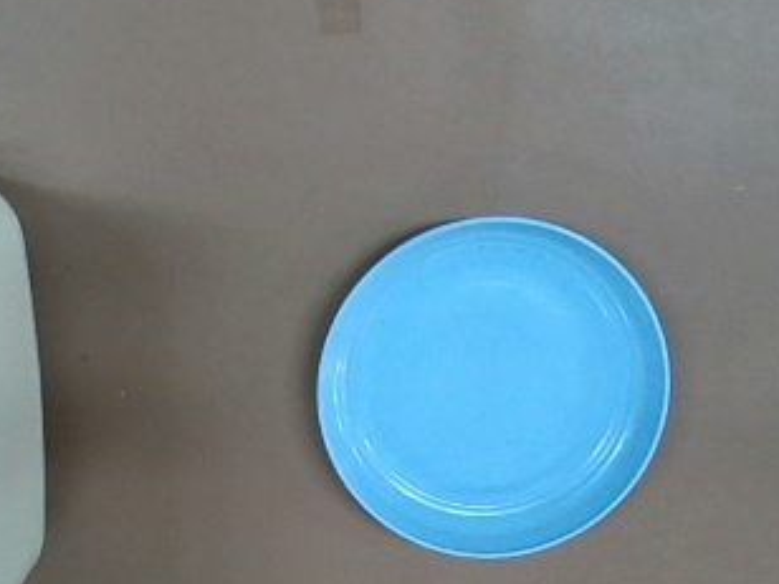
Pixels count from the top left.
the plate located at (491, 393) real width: 198mm
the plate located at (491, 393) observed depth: 565mm
